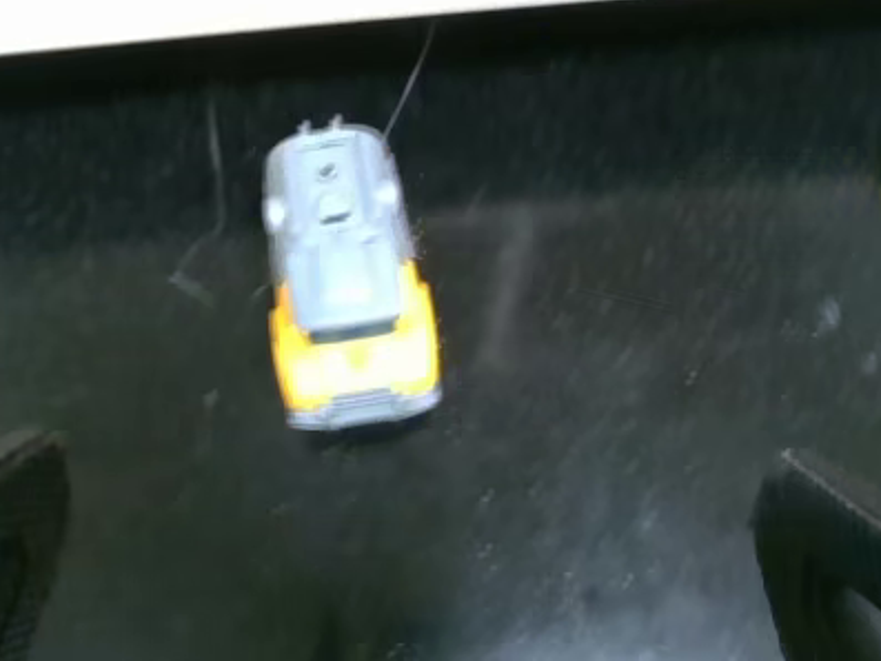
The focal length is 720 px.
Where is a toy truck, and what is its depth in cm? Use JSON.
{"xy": [353, 313], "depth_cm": 24.2}
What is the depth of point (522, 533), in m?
0.267
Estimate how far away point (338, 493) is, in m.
0.276
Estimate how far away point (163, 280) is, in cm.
32.4
